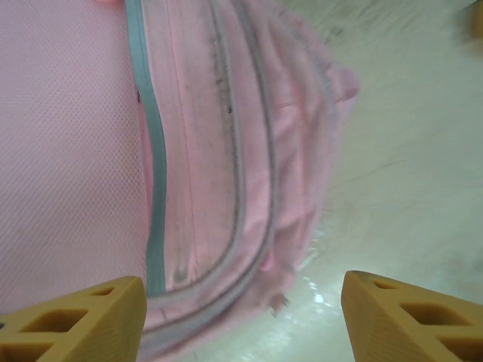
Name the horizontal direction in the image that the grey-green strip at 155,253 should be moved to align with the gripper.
right
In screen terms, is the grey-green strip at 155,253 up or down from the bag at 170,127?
down
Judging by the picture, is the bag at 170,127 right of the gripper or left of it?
left
